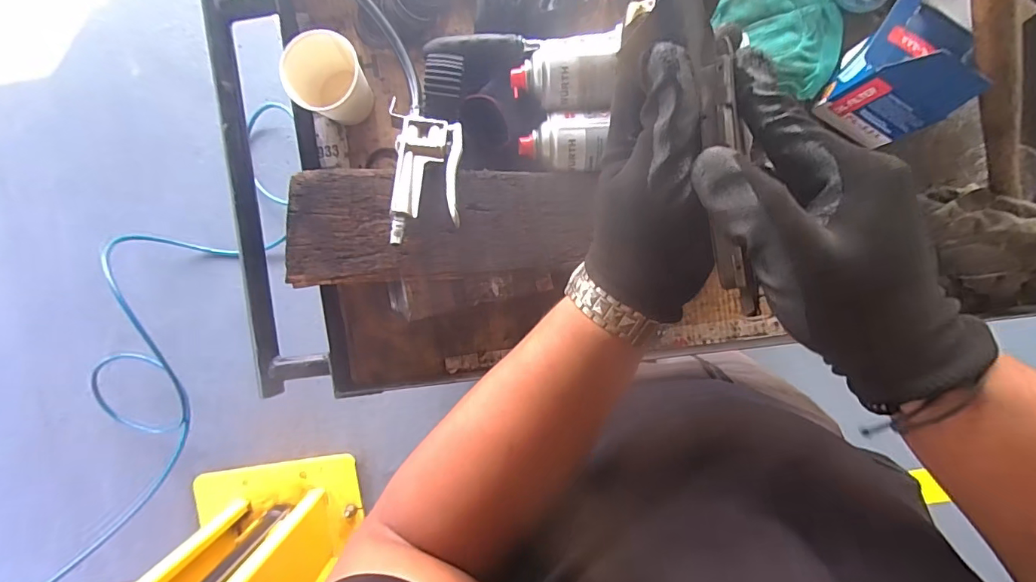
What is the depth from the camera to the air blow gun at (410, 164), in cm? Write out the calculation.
Edges: (394, 98), (394, 245)
Physical size across the line of sight ≈ 13.4 cm
Size in pixels = 245 - 98 = 147 px
Focal length ≈ 460 px
Depth = focal length × physical size / size in pixels = 460 × 13.4 / 147 = 41.9 cm
